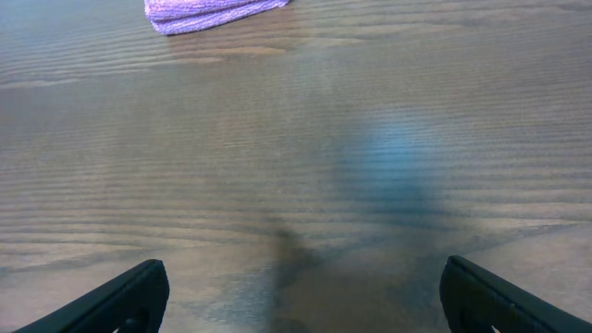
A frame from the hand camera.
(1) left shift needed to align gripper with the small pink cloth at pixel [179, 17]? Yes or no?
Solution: yes
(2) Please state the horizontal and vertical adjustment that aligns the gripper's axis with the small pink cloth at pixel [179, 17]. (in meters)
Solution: 0.119 m left / 0.076 m up
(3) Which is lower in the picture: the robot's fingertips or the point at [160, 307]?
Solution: the point at [160, 307]
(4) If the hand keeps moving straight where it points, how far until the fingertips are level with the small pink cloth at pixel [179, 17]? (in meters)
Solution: about 0.265 m
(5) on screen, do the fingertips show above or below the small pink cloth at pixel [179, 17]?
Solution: below
